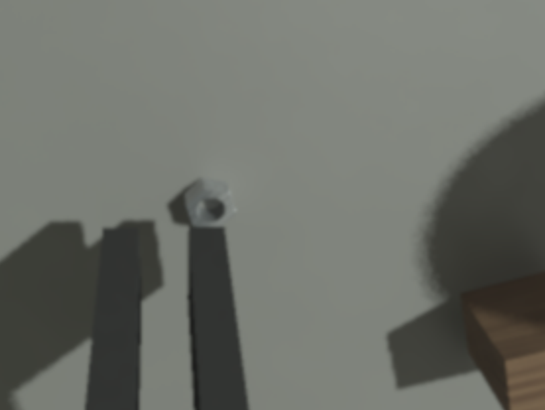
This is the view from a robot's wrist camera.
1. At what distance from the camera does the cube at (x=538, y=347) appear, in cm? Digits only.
15.0
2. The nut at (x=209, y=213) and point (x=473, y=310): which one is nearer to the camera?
nut at (x=209, y=213)
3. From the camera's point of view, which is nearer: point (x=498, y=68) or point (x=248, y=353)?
point (x=498, y=68)
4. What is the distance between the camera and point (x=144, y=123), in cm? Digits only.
12.5
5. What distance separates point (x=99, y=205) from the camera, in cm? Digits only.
13.4
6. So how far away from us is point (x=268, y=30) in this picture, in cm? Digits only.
12.0
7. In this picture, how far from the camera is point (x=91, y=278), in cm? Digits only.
14.5
